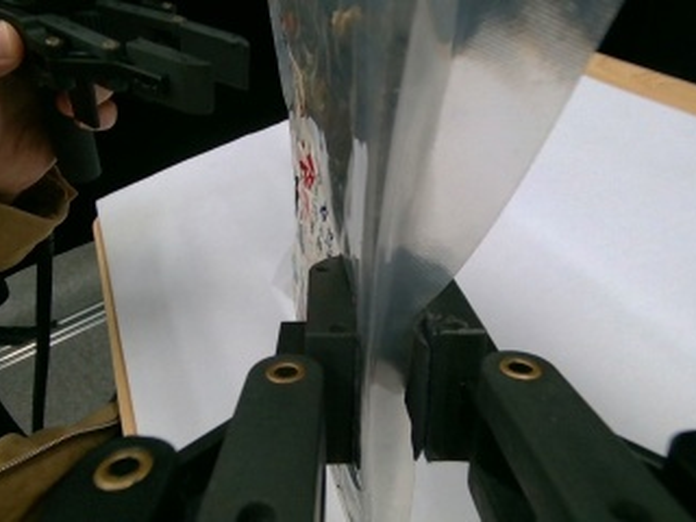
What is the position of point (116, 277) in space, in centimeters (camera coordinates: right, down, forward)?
(-20.4, 1.4, 40.9)

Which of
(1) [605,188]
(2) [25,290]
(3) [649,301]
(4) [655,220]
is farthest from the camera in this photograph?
(2) [25,290]

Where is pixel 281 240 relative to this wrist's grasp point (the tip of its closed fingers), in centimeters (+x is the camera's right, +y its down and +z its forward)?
(-6.1, -2.4, 28.4)

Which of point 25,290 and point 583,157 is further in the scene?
point 25,290

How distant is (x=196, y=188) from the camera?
477 millimetres

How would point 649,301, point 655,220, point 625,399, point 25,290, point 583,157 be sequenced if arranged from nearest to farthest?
point 625,399 → point 649,301 → point 655,220 → point 583,157 → point 25,290

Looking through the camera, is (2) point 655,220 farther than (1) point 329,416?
Yes

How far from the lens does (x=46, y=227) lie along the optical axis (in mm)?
299

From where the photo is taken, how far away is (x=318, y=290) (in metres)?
0.10

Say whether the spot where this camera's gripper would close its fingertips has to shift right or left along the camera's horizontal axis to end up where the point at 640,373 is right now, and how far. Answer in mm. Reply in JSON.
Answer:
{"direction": "right", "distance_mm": 156}

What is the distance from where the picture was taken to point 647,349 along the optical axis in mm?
274

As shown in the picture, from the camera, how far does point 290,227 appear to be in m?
0.41

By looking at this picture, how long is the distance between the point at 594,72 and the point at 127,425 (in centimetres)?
55.8

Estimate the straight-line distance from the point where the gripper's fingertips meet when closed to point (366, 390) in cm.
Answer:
3.3

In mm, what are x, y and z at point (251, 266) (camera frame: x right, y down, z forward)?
(-79, 4, 381)

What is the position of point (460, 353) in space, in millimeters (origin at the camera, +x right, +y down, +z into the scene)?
(18, 15, 78)

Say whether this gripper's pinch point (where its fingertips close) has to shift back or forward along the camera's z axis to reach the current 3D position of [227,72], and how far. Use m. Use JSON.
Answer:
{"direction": "forward", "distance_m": 0.130}

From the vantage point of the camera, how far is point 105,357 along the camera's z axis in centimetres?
123.4

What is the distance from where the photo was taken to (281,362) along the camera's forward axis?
7.3cm

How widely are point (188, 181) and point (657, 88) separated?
19.04 inches

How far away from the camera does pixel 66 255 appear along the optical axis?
1.55 metres

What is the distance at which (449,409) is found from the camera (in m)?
0.08

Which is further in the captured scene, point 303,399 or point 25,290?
point 25,290

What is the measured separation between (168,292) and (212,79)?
0.22m

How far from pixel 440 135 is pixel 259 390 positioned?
0.140 feet

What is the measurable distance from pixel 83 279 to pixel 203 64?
145.6 cm

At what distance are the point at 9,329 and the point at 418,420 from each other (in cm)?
155.6
